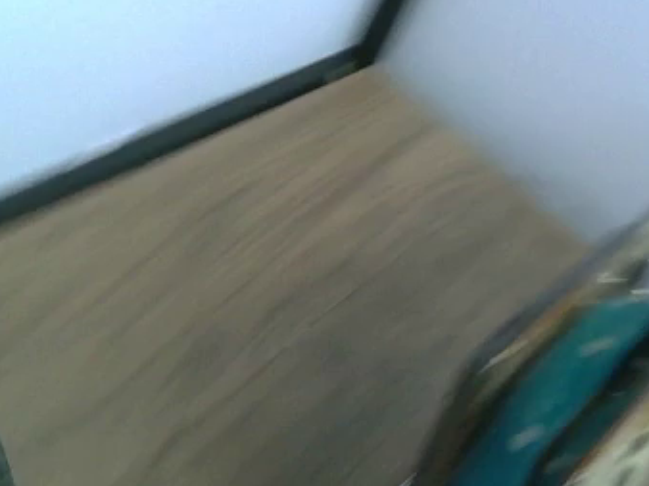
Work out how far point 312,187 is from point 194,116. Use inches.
4.5
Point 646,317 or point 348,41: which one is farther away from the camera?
point 348,41
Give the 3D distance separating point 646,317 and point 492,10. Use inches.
19.7
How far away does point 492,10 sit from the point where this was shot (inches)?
27.9
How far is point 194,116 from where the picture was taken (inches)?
24.0
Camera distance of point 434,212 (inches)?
24.6
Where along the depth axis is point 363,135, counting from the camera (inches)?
25.8
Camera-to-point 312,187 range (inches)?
23.1
